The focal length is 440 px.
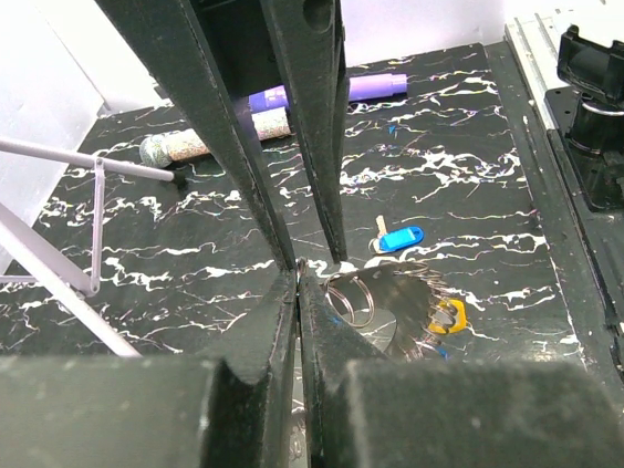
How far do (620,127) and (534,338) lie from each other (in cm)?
23.9

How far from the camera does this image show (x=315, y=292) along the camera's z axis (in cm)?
12.4

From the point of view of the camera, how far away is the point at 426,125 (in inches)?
22.73

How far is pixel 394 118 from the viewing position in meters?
0.601

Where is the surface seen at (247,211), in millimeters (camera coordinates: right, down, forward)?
(-84, -29, 563)

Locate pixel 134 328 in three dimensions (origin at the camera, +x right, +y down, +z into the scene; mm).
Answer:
(-204, 108, 492)

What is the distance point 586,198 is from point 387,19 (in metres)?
0.407

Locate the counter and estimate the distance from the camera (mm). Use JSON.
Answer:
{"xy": [477, 172], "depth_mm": 507}

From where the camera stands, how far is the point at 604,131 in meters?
0.447

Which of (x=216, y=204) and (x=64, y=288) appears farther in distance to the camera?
(x=216, y=204)

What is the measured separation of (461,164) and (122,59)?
0.629 m

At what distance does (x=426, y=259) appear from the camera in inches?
17.78

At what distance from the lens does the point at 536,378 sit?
3.4 centimetres

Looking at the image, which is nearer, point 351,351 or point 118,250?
point 351,351

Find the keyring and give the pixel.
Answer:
(388, 315)

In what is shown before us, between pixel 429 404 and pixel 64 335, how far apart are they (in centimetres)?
57.6

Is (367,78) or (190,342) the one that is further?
(367,78)

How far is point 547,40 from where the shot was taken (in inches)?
24.49

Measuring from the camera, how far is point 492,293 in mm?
411

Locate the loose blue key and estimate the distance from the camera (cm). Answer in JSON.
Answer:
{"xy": [402, 239], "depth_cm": 47.0}
